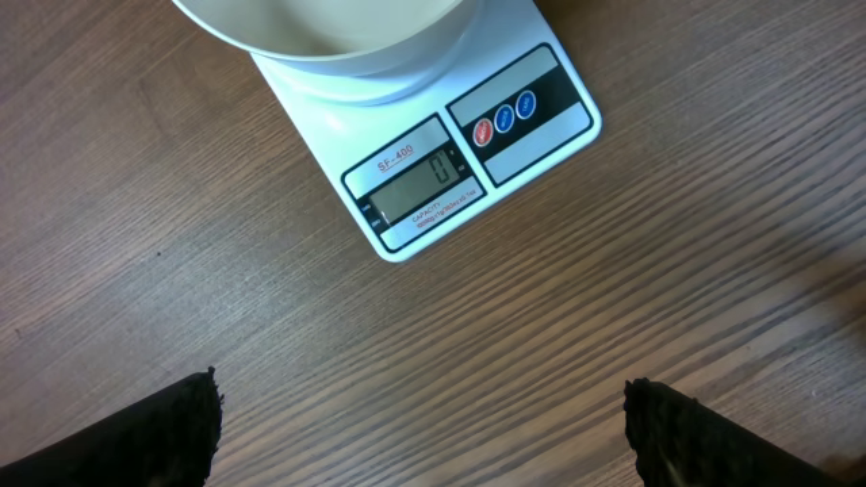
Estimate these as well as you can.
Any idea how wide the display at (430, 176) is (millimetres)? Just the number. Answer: 19
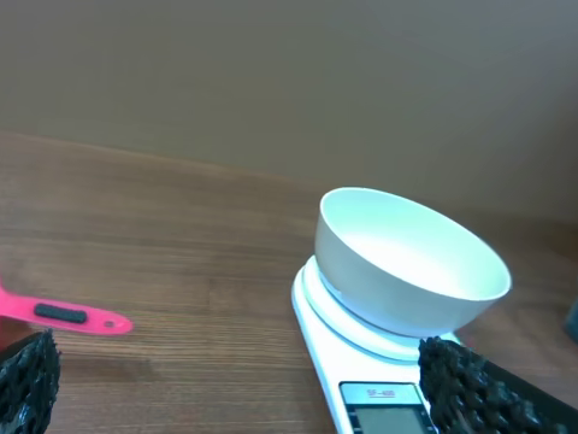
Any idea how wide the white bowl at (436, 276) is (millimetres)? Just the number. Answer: 137
